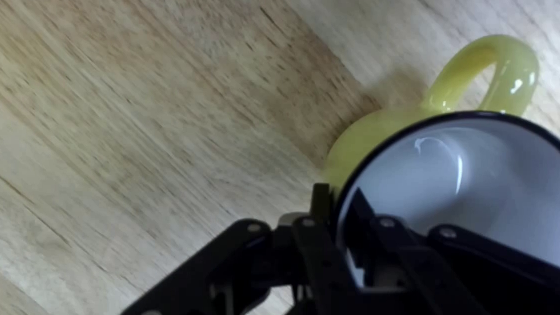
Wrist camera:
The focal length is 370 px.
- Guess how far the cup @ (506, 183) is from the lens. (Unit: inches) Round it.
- 7 in
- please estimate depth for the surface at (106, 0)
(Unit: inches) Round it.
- 8 in
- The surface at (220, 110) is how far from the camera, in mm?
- 216 mm
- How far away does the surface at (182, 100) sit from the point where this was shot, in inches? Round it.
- 8 in
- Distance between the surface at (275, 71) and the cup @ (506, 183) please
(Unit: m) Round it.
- 0.13 m
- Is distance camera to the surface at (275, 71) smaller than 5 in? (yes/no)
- no
